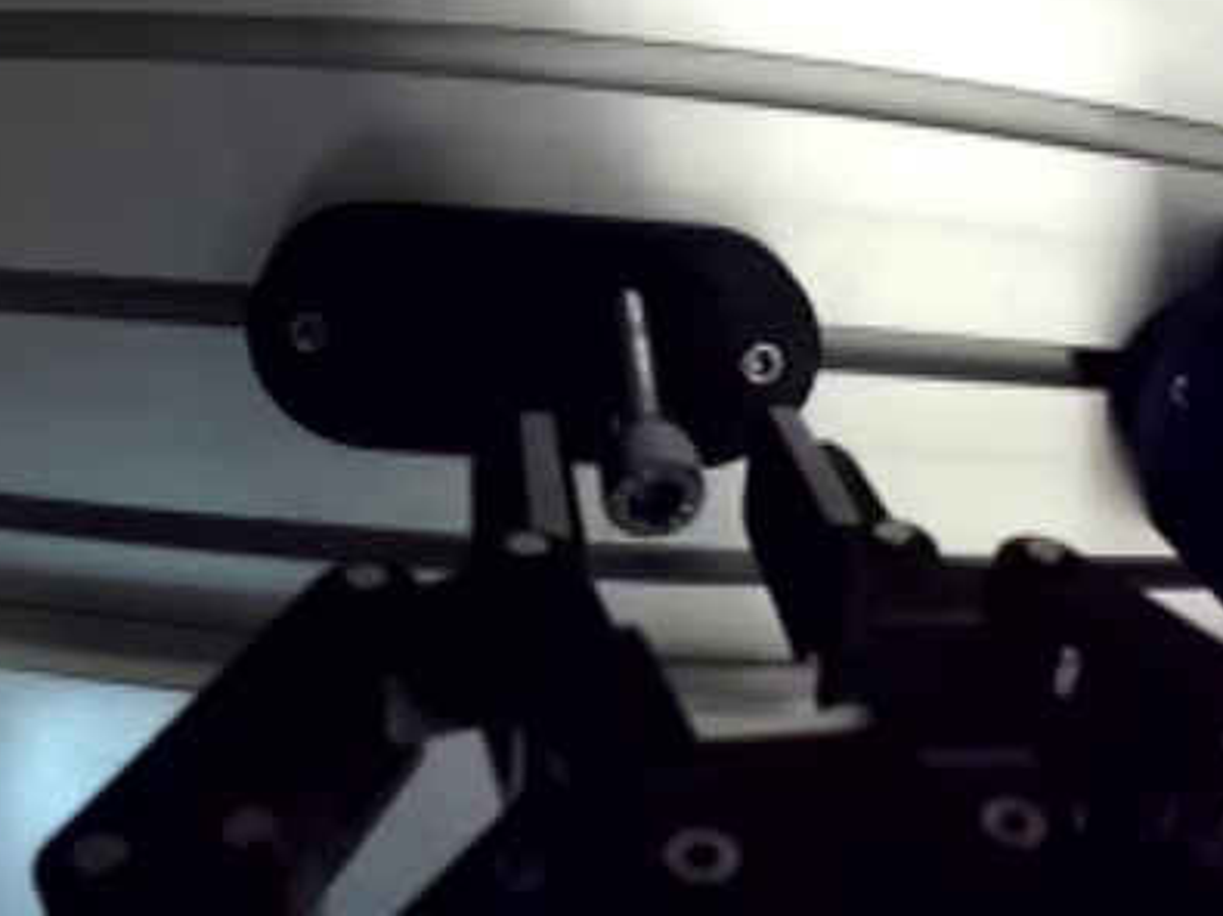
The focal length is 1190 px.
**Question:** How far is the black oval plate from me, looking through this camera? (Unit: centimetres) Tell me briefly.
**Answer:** 20.6 cm or so.

